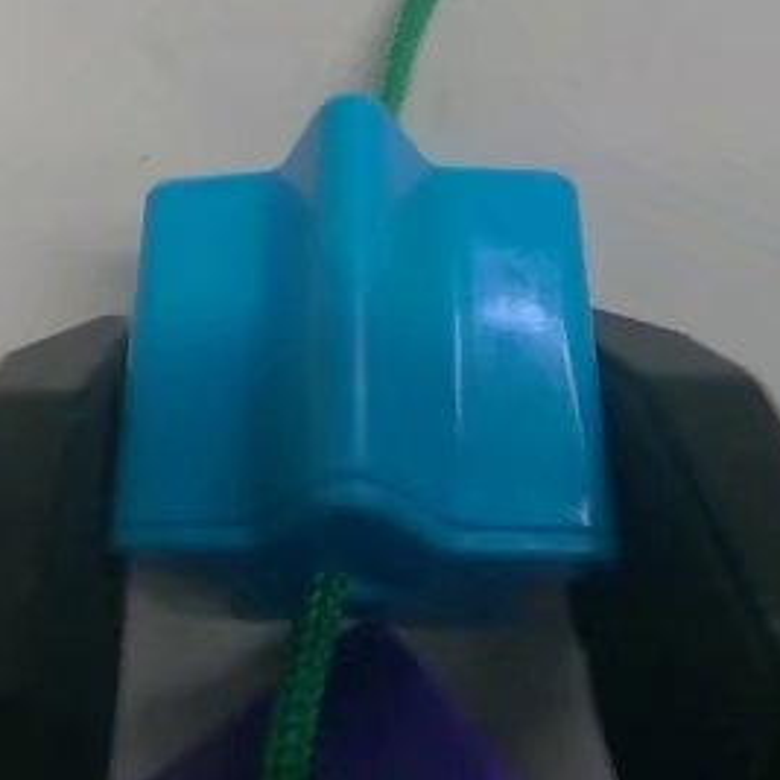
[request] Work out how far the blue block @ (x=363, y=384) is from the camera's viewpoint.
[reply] approximately 7.1 cm
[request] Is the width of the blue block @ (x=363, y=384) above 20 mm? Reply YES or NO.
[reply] YES
